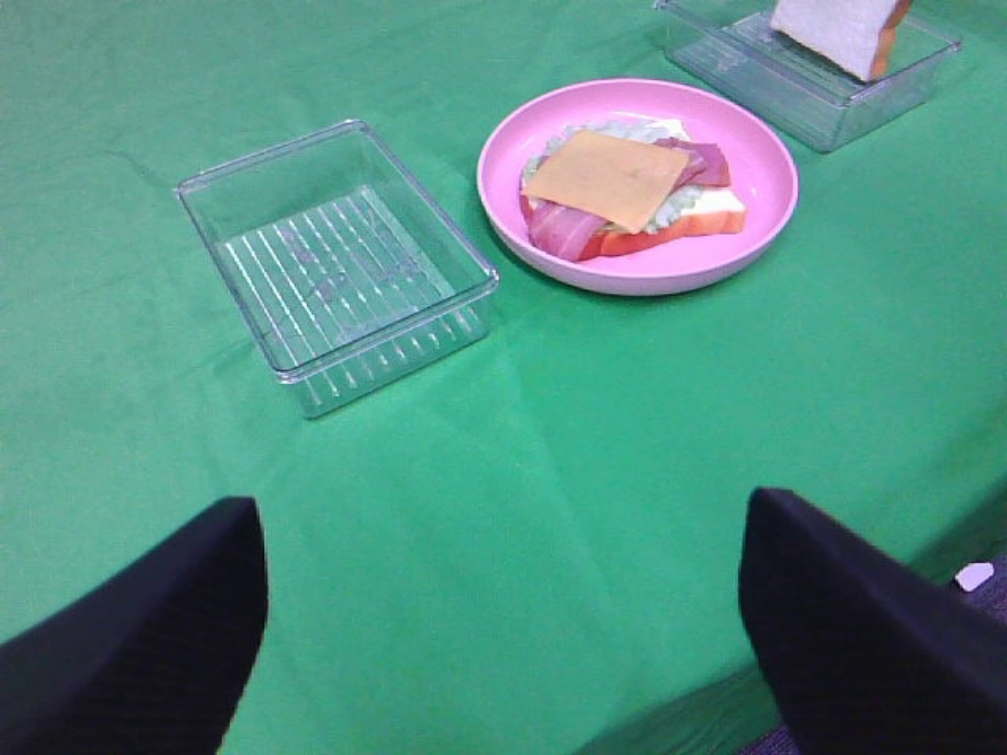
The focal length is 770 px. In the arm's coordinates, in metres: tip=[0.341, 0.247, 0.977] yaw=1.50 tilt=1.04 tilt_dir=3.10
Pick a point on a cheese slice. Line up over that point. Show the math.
Cheese slice: pixel (617, 180)
Going straight down, the gripper lands: below the picture
Offset right in the picture ≈ 0.072 m
Offset up in the picture ≈ 0.352 m
Picture right, in the arm's axes = (cos(yaw), sin(yaw)) = (cos(1.50), sin(1.50)) = (0.071, 0.997)
Picture up, in the arm's axes = (-sin(yaw), cos(yaw)) = (-0.997, 0.071)
Move = offset right × picture right + offset up × picture up = 0.072 × (0.071, 0.997) + 0.352 × (-0.997, 0.071) = (-0.346, 0.097) m
New position = tip + move = (0.341, 0.247) + (-0.346, 0.097) = (-0.005, 0.344) m
Distance to move = √((-0.346)² + 0.097²) = 0.359 m
Lined up before moving (within 0.02 m)? 0.359 ≥ 0.02, so no
